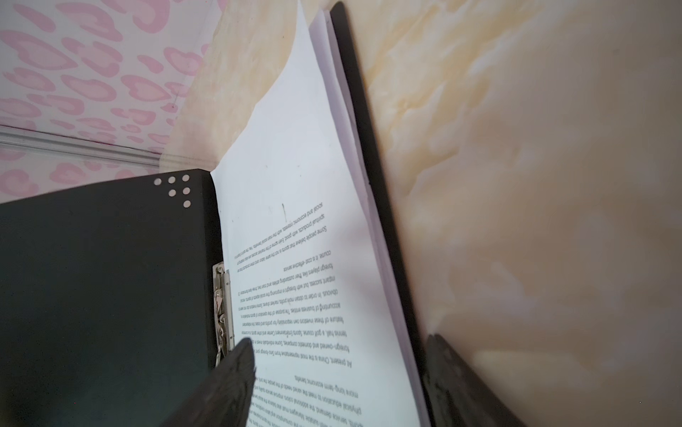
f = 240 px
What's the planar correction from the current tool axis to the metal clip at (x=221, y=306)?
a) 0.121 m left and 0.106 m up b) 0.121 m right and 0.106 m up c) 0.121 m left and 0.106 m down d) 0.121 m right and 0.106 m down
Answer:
c
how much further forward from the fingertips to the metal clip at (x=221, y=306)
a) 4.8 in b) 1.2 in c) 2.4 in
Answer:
a
